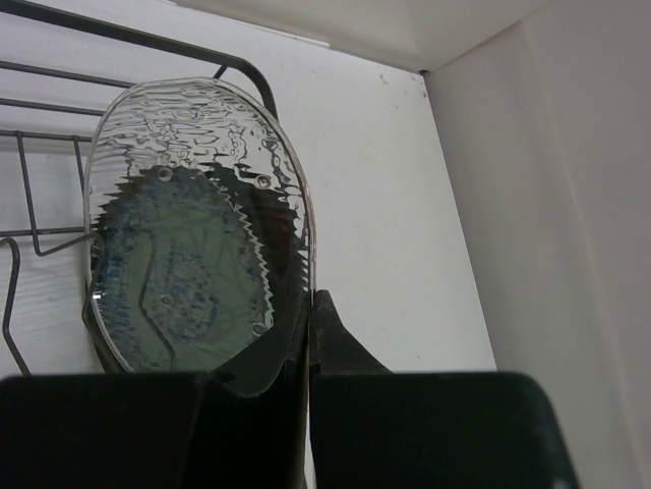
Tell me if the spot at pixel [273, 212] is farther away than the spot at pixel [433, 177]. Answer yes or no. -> No
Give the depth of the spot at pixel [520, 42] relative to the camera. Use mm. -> 570
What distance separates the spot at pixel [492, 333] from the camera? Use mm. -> 621
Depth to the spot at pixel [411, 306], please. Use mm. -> 494
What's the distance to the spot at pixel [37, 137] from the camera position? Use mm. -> 264
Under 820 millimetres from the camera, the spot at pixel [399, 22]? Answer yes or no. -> Yes
